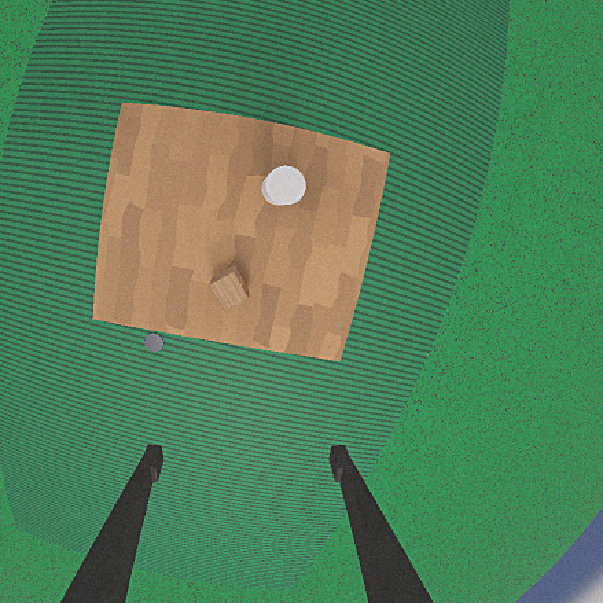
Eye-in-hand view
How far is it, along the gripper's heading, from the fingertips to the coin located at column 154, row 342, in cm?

25.3 centimeters

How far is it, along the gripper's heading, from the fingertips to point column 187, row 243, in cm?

25.7 centimeters

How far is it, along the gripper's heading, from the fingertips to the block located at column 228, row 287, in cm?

21.8 centimeters

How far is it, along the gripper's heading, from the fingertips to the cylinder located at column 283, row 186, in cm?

19.1 centimeters

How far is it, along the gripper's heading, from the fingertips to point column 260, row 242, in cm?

25.8 centimeters

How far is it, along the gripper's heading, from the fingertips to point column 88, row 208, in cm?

25.6 centimeters

